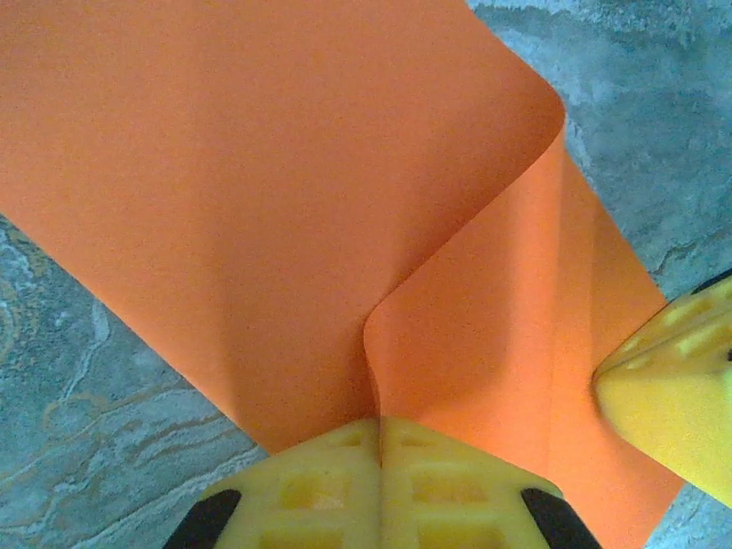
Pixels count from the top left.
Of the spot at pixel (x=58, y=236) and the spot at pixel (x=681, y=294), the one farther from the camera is the spot at pixel (x=681, y=294).
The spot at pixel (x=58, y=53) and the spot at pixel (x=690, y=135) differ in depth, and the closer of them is the spot at pixel (x=58, y=53).
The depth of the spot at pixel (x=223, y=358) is 84 millimetres.
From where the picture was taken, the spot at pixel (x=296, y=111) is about 88 millimetres away.
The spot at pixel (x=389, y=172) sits 96 millimetres from the camera.
